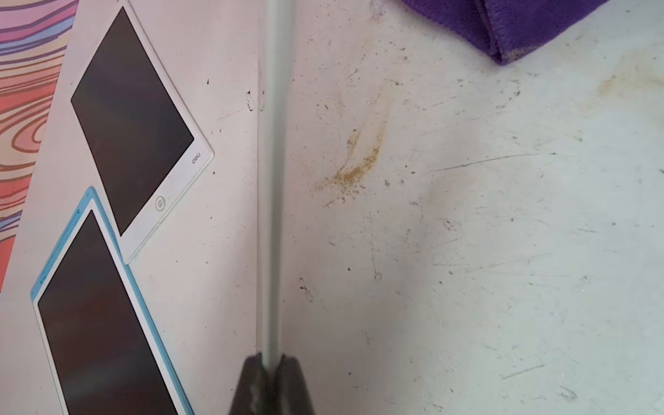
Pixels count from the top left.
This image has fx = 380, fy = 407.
The point at (620,315) vs the point at (38,25): is the first one farther from the camera? No
is the point at (589,167) closer than 300 millimetres to the camera Yes
What is the depth value of the point at (501,370) in millimeters? Roughly is fine. Don't use digits. Two hundred twenty-three millimetres
Is the point at (14,151) less than 1000 millimetres out from the lens? Yes
Estimate the distance from the camera to the point at (200,283). In millimeters, please. Roughly is fine. Don't use digits. Three hundred nineteen millimetres
